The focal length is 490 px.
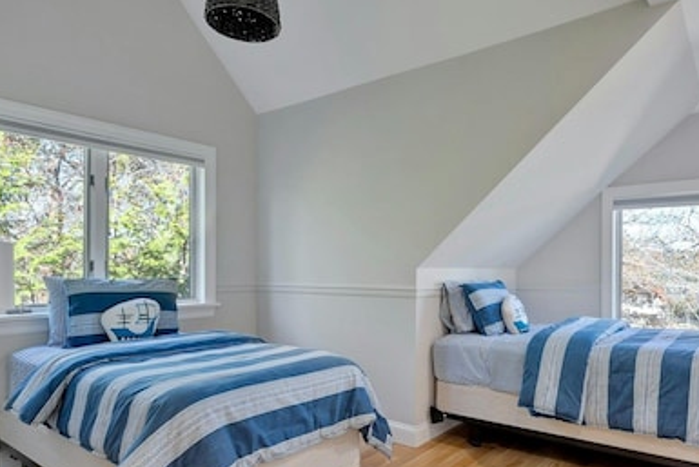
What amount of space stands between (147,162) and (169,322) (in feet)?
3.89

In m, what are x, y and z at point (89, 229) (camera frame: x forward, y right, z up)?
(3.37, -1.60, 0.01)

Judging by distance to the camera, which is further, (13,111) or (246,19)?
(13,111)

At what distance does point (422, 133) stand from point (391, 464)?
1999mm

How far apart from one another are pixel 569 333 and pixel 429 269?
3.18ft

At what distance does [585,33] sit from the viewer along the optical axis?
244cm

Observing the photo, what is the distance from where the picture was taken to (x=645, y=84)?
107 inches

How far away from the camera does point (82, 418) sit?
81.3 inches

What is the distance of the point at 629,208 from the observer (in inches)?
148

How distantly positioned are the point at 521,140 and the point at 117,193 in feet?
8.62

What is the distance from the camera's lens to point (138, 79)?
358cm

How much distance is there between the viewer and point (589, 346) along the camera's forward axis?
2536mm

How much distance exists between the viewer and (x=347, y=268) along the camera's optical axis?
3508 mm

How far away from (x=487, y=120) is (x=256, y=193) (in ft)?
6.96

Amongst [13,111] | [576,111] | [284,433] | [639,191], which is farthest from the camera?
[639,191]

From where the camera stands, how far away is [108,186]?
11.4ft

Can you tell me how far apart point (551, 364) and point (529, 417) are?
38cm

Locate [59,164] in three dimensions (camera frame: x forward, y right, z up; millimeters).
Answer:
(3294, -1717, 399)

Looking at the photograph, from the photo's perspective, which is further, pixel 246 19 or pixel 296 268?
pixel 296 268

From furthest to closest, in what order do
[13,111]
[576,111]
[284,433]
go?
1. [13,111]
2. [576,111]
3. [284,433]

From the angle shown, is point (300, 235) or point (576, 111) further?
point (300, 235)

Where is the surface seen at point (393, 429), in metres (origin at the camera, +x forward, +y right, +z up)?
(3.14, 0.30, -1.30)

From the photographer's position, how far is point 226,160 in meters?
4.06
